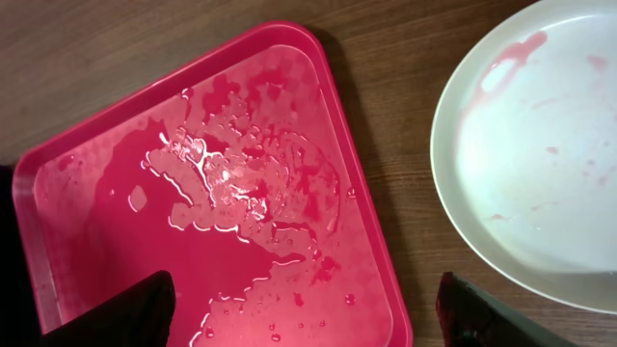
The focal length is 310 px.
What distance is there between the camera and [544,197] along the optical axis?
0.665 feet

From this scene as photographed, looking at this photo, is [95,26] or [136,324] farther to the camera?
[95,26]

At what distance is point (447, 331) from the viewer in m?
0.088

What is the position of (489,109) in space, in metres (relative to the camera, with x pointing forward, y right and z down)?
(0.211, 0.125, -0.043)

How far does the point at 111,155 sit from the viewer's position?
331 mm

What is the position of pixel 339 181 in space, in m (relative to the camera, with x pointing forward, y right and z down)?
(0.250, 0.027, 0.007)

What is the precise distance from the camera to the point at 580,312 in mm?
200

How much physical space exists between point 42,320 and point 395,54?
18.49 inches

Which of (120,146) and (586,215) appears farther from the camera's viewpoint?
(120,146)

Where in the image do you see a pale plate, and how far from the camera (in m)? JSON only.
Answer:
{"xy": [540, 155], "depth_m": 0.203}

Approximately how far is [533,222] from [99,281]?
0.409 meters

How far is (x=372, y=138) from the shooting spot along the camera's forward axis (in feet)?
0.796

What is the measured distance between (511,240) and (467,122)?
0.277ft

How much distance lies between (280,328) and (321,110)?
0.188 meters

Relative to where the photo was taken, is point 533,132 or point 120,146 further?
point 120,146

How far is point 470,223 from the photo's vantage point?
0.210 m

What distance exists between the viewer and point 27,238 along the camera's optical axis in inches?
14.35

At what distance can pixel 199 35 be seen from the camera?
295mm
